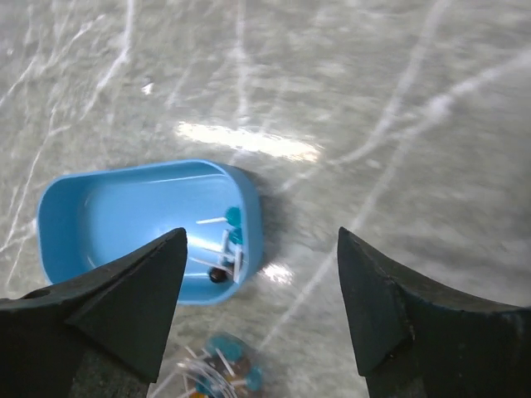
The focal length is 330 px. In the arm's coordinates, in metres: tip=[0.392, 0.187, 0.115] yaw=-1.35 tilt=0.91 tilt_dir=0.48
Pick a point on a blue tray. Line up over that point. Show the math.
Blue tray: at (98, 215)
Spot straight below the gripper: (308, 220)
Gap right in the picture ≈ -0.196 m
Gap up in the picture ≈ -0.001 m
Picture right, in the arm's axes = (cos(yaw), sin(yaw)) = (cos(-1.35), sin(-1.35)) = (0.219, -0.976)
Picture up, in the arm's axes = (-sin(yaw), cos(yaw)) = (0.976, 0.219)
Move = gap right × picture right + gap up × picture up = -0.196 × (0.219, -0.976) + (-0.001) × (0.976, 0.219) = (-0.044, 0.191) m
Goal = tip + move = (0.392, 0.187) + (-0.044, 0.191) = (0.348, 0.378) m
Distance to move = √((-0.044)² + 0.191²) = 0.196 m
Lined up before the move (within 0.02 m)? 0.196 ≥ 0.02, so no
